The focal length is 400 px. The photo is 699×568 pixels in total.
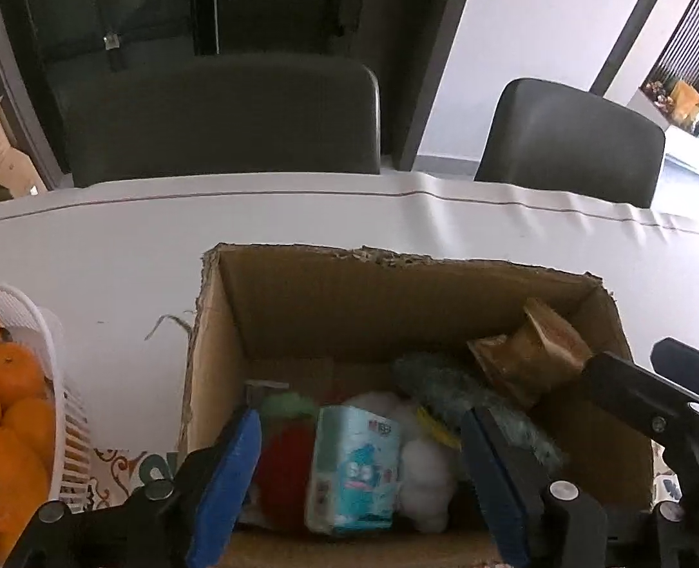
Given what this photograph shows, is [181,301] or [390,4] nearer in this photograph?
[181,301]

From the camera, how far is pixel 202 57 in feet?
1.179

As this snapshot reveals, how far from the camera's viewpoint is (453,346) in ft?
0.927

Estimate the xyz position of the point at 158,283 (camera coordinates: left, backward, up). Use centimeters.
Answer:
(17.8, -34.0, 0.3)

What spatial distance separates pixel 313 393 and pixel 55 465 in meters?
0.196

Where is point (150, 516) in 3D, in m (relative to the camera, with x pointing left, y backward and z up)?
(0.042, -0.064, -0.047)

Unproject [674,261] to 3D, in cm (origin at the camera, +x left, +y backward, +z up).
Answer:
(-50.3, -46.2, 4.7)

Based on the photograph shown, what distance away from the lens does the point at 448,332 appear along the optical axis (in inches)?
10.28

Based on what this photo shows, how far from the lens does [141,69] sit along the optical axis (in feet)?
1.131

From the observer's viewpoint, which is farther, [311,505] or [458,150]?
[458,150]

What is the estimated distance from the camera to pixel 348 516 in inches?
6.84

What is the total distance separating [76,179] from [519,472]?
512 mm

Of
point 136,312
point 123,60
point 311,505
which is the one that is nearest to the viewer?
point 311,505

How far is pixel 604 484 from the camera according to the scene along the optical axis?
0.180 meters

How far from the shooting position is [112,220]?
0.372m

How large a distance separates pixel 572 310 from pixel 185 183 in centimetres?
39.6

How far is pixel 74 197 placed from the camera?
384mm

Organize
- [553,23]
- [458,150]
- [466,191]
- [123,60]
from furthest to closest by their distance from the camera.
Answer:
[458,150] > [123,60] > [553,23] > [466,191]

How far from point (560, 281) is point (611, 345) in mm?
52

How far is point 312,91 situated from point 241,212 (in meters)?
0.149

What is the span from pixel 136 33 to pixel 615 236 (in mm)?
1393

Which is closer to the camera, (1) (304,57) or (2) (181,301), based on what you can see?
(2) (181,301)

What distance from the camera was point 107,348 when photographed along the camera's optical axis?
0.300m
